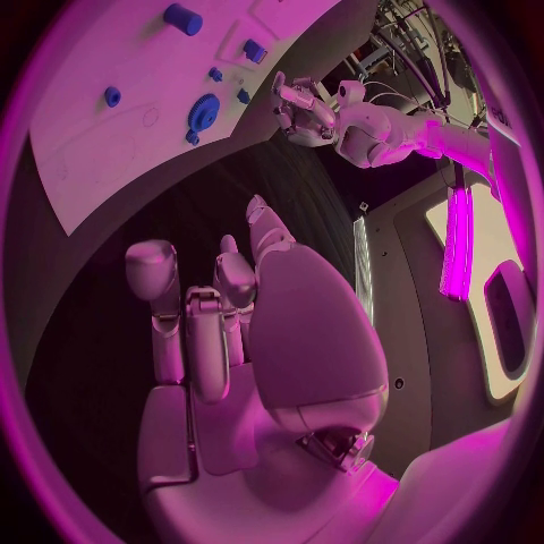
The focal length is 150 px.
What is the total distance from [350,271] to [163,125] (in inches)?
75.53

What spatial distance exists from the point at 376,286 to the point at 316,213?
0.912 meters

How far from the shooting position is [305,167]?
5.188ft

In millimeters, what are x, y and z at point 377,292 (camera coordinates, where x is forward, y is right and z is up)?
(1344, 1153, -181)

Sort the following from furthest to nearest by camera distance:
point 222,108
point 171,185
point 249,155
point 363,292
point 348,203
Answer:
point 348,203
point 363,292
point 249,155
point 171,185
point 222,108

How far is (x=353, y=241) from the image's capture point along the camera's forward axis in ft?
7.008

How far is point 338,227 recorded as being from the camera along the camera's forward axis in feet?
5.836

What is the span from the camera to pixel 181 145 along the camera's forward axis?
21.7cm

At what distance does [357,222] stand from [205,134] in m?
2.822

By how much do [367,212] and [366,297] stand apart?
1.658 metres

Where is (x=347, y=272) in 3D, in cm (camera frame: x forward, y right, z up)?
(157.2, 89.2, -1.1)

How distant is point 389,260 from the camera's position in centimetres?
146.7

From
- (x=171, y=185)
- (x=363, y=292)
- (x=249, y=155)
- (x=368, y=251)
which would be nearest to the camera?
(x=171, y=185)

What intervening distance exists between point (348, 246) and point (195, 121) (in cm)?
207.9

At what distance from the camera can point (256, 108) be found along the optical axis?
0.325m

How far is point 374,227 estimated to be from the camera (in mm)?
2004

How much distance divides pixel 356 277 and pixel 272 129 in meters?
1.653

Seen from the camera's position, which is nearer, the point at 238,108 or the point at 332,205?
the point at 238,108

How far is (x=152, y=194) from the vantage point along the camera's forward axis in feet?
0.839

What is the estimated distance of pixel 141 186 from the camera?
20.4cm

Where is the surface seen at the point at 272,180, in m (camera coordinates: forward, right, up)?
(0.990, 0.035, 0.504)

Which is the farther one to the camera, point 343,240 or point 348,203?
point 348,203

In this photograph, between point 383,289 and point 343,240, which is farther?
point 343,240
